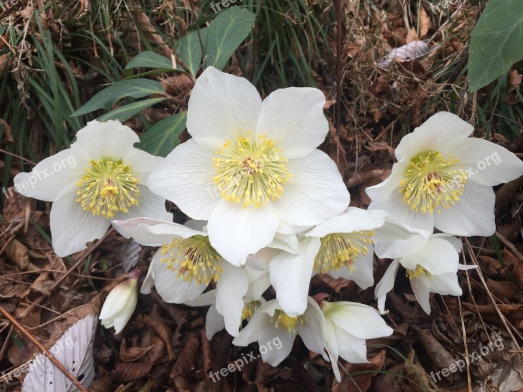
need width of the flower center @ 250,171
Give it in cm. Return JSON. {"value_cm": 3.1}
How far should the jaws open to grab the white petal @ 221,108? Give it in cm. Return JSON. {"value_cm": 3.2}
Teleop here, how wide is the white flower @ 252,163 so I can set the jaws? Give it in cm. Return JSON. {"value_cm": 7.3}
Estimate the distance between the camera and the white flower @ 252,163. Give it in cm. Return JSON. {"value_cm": 23.5}
